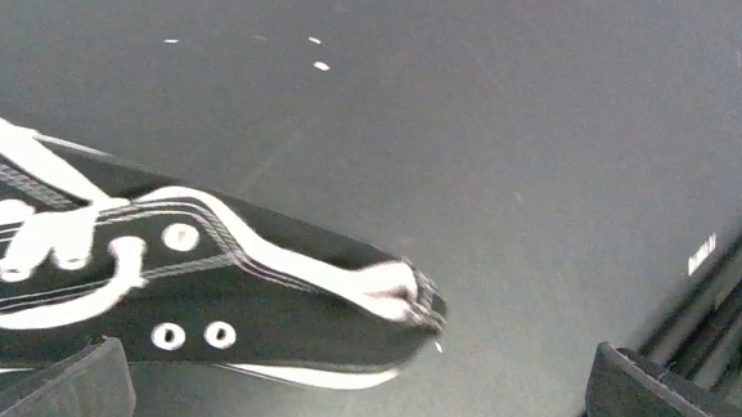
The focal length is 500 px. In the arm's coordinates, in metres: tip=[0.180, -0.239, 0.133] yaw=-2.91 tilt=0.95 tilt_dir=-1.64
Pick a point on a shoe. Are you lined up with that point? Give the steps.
Shoe: at (76, 247)
Where the gripper would land if lowered straight down: (240, 406)
Offset right in the picture ~ -0.066 m
Offset up in the picture ~ 0.045 m
Picture right, in the arm's axes = (cos(yaw), sin(yaw)) = (cos(-2.91), sin(-2.91)) = (-0.973, -0.230)
Picture up, in the arm's axes = (-sin(yaw), cos(yaw)) = (0.230, -0.973)
Move = offset right * picture right + offset up * picture up = -0.066 * (-0.973, -0.230) + 0.045 * (0.230, -0.973) = (0.075, -0.029) m
Goal = tip + move = (0.180, -0.239) + (0.075, -0.029) = (0.255, -0.268) m
Distance to move = sqrt(0.075**2 + (-0.029)**2) = 0.080 m
Lined up (within 0.02 m)? 0.080 >= 0.02, so no
